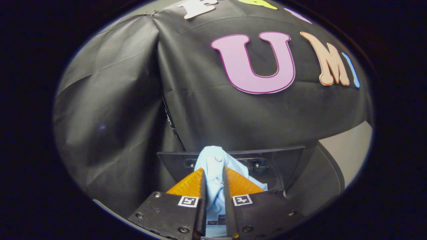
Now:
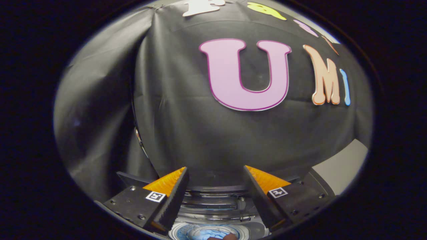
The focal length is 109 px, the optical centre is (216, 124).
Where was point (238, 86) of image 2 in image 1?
[251, 74]
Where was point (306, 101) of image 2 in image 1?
[315, 82]
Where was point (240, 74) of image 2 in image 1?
[251, 64]
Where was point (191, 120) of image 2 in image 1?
[216, 106]
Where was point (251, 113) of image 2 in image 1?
[266, 96]
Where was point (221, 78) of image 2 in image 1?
[235, 69]
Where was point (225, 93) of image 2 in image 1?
[241, 80]
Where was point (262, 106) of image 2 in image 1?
[275, 88]
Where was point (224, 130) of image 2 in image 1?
[245, 112]
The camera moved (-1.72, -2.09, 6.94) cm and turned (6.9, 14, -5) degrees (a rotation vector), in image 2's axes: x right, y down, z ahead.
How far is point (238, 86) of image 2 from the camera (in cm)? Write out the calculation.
Same point in image 1: (251, 74)
Lens distortion: too large to triangulate
Depth by eye ≈ 33.7 cm
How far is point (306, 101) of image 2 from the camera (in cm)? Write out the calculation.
Same point in image 1: (315, 82)
Lens distortion: too large to triangulate
Depth by eye ≈ 31.3 cm
